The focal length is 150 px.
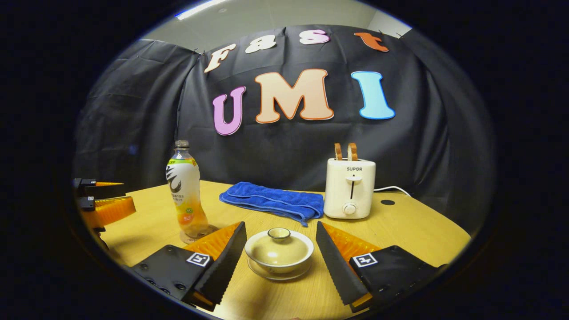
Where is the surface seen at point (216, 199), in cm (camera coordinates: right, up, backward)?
(-25.8, -15.3, -47.3)

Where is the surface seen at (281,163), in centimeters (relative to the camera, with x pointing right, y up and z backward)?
(-2.1, 0.1, -69.8)

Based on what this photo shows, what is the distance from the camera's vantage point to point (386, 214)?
0.317 meters

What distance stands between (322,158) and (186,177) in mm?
559

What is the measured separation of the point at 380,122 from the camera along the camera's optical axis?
1.613ft

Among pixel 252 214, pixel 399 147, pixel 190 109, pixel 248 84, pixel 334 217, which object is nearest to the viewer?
pixel 334 217

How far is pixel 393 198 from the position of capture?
1.411 feet

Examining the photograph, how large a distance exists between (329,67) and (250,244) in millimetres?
845

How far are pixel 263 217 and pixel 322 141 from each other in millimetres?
448

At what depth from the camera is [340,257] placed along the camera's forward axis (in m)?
0.074

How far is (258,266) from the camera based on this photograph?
0.138m

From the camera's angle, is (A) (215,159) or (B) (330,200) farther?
(A) (215,159)

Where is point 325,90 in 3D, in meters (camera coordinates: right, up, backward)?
(0.192, 0.400, -0.581)

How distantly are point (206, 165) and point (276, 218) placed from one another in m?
0.729

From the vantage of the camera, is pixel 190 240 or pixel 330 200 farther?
pixel 330 200

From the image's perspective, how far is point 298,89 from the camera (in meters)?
0.613

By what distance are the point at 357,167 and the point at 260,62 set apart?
88.5 centimetres

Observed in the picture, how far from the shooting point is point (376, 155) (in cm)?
50.4

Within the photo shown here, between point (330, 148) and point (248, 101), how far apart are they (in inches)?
21.17

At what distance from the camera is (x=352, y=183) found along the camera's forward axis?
0.307m

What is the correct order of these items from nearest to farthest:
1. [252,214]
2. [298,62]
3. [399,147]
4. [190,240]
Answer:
[190,240] → [252,214] → [399,147] → [298,62]

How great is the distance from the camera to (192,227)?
0.665ft
